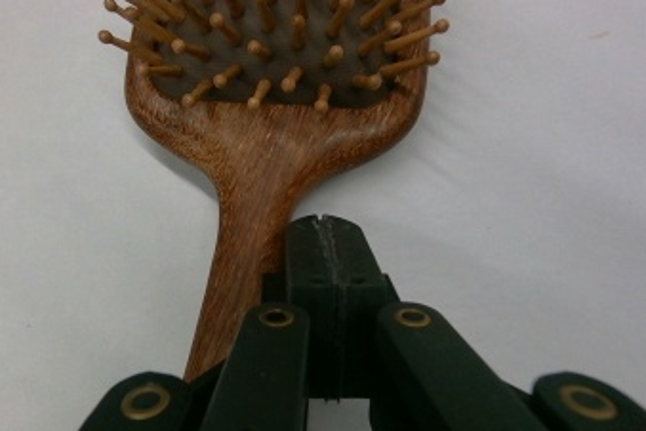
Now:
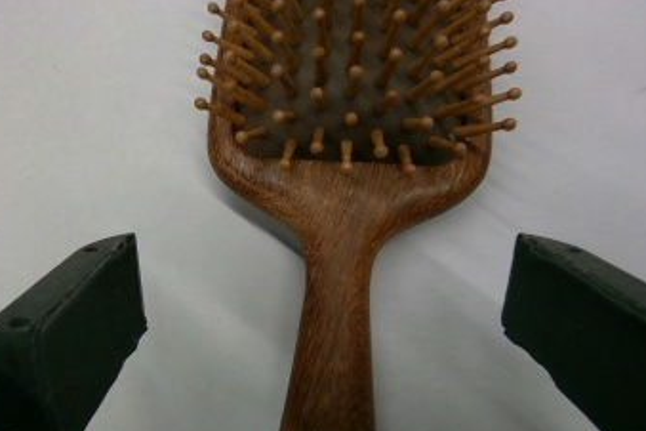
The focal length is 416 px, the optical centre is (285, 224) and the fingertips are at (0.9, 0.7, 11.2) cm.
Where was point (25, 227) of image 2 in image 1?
out of view
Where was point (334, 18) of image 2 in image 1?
out of view
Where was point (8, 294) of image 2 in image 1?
out of view
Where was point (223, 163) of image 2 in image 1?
[137, 105]
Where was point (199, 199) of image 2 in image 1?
[123, 148]
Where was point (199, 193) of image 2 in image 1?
[123, 142]
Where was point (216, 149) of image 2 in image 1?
[131, 91]
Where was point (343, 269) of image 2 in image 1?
[255, 215]
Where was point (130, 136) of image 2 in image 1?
[56, 83]
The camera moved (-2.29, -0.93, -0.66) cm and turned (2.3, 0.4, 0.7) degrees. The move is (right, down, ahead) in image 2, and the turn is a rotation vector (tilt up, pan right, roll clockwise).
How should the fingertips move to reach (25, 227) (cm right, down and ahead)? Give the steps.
In image 1: out of view, so can't triangulate
Depth by eye ≈ 13.4 cm
Right of the camera = (x − centre x) × depth / focal length = (25 − 285) × 13.4 / 416 = -8.4 cm
Down from the camera = (y − centre y) × depth / focal length = (227 − 224) × 13.4 / 416 = 0.1 cm
From the fingertips = (right, down, depth) − fingertips = (-8.4, 0.1, 13.4) − (0.9, 0.7, 11.2) = (-9.3, -0.6, 2.2) cm
Would closing now pinch that exact spot? no
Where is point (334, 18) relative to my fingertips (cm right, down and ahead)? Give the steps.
In image 1: out of view, so can't triangulate
Depth by eye ≈ 10.2 cm
Right of the camera = (x − centre x) × depth / focal length = (334 − 285) × 10.2 / 416 = 1.2 cm
Down from the camera = (y − centre y) × depth / focal length = (18 − 224) × 10.2 / 416 = -5.1 cm
From the fingertips = (right, down, depth) − fingertips = (1.2, -5.1, 10.2) − (0.9, 0.7, 11.2) = (0.3, -5.8, -1.0) cm
Would closing now pinch that exact spot? no
